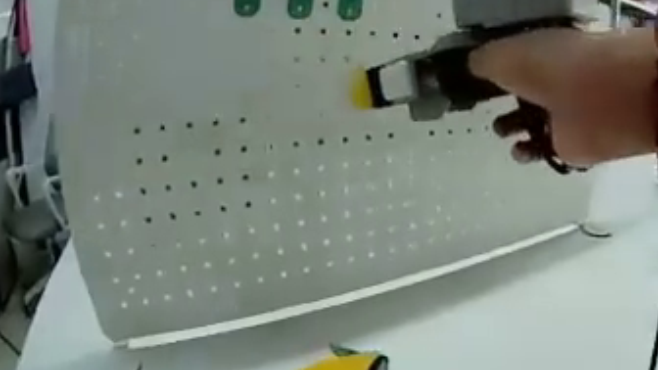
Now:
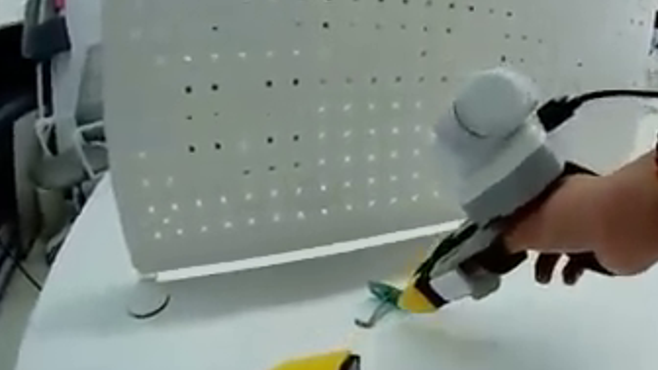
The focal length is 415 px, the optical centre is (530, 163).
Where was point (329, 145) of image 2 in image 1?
[282, 210]
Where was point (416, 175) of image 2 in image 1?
[371, 233]
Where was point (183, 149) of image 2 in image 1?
[140, 220]
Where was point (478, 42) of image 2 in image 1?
hidden
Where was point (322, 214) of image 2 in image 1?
[281, 277]
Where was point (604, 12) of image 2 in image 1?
hidden
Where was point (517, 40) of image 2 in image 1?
hidden
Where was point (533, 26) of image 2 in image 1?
hidden
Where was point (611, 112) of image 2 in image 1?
hidden
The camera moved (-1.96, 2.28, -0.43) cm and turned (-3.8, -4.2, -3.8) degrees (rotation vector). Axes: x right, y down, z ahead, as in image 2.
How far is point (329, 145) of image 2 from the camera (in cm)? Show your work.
Match in image 1: (282, 210)
Lens distortion: too large to triangulate
Estimated depth ≈ 36.2 cm
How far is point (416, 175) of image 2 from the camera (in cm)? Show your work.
Match in image 1: (371, 233)
Lens distortion: too large to triangulate
Estimated depth ≈ 43.7 cm
